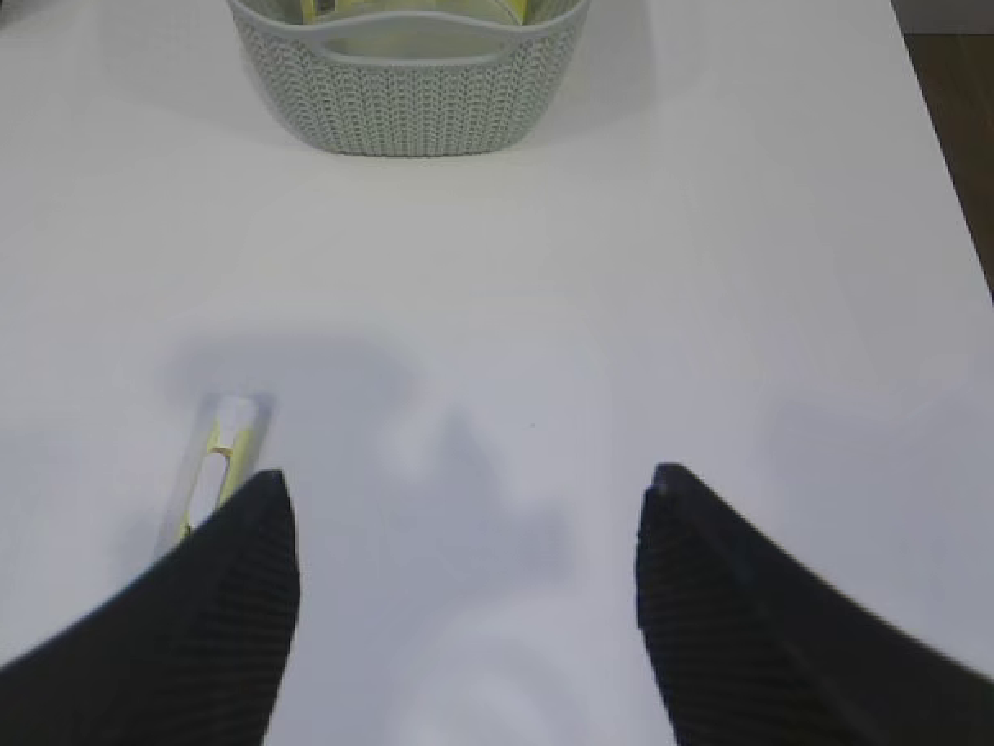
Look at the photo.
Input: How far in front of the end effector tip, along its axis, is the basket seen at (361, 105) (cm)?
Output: 24.8 cm
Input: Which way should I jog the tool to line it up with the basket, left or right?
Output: left
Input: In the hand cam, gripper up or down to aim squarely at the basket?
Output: up
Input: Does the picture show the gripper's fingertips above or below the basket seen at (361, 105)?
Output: below
